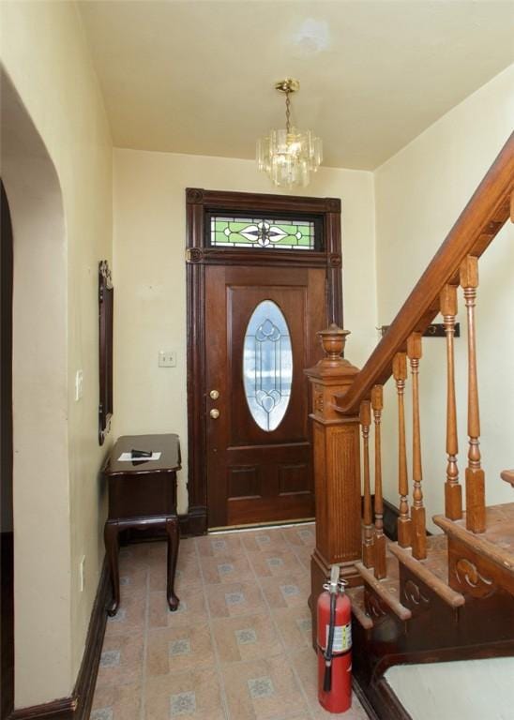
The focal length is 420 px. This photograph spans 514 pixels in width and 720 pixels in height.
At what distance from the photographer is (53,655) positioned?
1.48 m

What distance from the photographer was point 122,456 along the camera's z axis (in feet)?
8.21

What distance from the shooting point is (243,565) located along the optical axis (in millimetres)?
2711

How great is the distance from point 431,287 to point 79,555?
1689 mm

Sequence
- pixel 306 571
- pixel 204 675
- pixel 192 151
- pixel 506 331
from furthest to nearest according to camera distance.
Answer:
pixel 192 151
pixel 306 571
pixel 506 331
pixel 204 675

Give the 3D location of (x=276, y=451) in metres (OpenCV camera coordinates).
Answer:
(0.15, 0.73, 3.32)

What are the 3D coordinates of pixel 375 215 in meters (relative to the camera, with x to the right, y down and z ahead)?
(1.01, -1.23, 3.52)

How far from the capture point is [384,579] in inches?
63.7

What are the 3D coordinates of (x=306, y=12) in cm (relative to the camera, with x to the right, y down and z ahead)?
(22, -153, 182)

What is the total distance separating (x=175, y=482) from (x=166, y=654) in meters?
0.81

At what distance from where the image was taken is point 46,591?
1.48 m

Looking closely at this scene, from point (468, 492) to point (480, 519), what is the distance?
7 centimetres

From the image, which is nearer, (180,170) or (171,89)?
(171,89)

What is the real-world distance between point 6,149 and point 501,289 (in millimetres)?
2295

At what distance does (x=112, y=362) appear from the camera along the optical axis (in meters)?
2.80

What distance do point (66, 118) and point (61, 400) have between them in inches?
42.0

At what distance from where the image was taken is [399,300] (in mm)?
3193

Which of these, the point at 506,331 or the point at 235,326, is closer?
the point at 506,331

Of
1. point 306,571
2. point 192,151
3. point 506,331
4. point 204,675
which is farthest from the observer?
point 192,151

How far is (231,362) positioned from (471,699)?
233cm

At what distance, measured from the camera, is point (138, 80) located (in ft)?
7.48

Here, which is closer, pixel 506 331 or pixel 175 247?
pixel 506 331

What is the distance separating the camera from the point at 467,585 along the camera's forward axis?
1121 millimetres
